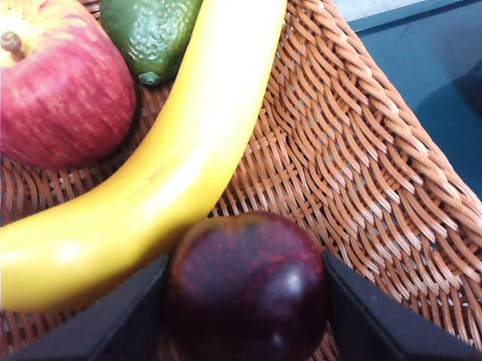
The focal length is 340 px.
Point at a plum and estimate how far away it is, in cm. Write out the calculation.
Location: (248, 289)
Edge pixels: (167, 286), (327, 286)
Apparent size = 327 − 167 = 160 px
Real size ≈ 4.9 cm
Distance from the camera = focal length × real size ÷ apparent size = 340 × 4.9 ÷ 160 = 10.4 cm
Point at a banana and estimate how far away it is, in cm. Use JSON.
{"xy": [162, 173], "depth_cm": 13.7}
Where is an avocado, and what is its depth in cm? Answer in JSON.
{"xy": [151, 34], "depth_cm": 16.3}
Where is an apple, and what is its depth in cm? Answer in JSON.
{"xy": [64, 86], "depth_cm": 12.9}
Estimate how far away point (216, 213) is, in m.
0.178
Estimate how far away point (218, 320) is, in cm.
9.7
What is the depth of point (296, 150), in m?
0.190
